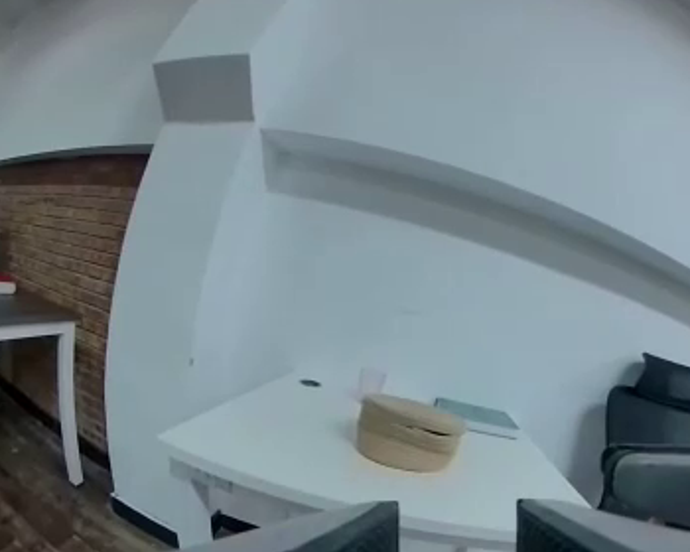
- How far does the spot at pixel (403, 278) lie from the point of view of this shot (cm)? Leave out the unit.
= 95.2
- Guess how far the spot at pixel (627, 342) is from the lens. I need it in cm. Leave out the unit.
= 71.7
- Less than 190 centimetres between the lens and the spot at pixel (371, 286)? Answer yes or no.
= Yes
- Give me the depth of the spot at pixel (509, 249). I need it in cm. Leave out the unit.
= 87.9
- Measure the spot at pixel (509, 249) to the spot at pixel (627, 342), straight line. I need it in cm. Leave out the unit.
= 57.1
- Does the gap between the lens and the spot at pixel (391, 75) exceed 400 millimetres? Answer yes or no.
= Yes
